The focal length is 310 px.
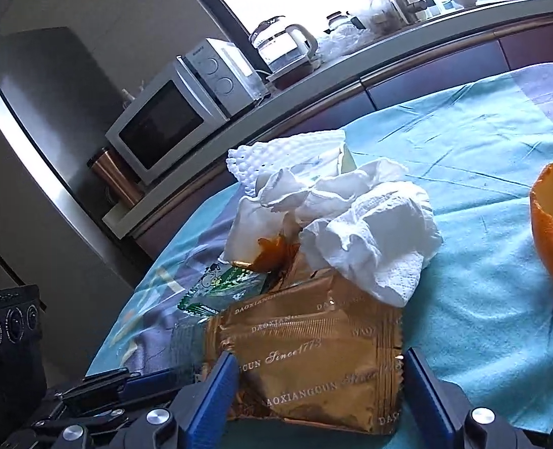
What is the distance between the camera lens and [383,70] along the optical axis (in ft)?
1.84

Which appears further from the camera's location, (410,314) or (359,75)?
(359,75)

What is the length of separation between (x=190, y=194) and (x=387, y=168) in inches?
25.79

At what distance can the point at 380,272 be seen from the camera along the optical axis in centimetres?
11.6

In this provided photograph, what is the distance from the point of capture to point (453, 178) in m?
0.19

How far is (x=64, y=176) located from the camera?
0.76 meters

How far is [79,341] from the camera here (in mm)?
1008

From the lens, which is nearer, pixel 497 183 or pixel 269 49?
pixel 497 183

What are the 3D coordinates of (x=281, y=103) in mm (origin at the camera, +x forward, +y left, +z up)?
(622, -4, 258)

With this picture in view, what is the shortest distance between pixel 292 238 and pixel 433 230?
0.297ft

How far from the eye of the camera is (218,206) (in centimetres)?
50.3

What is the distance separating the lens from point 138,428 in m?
0.07

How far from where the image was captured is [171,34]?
1041 mm

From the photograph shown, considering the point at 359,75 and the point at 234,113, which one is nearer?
the point at 359,75

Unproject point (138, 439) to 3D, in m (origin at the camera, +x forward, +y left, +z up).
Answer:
(0.061, 0.039, -0.054)

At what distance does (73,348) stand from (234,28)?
1.47 m

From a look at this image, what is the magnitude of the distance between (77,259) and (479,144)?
95.8cm
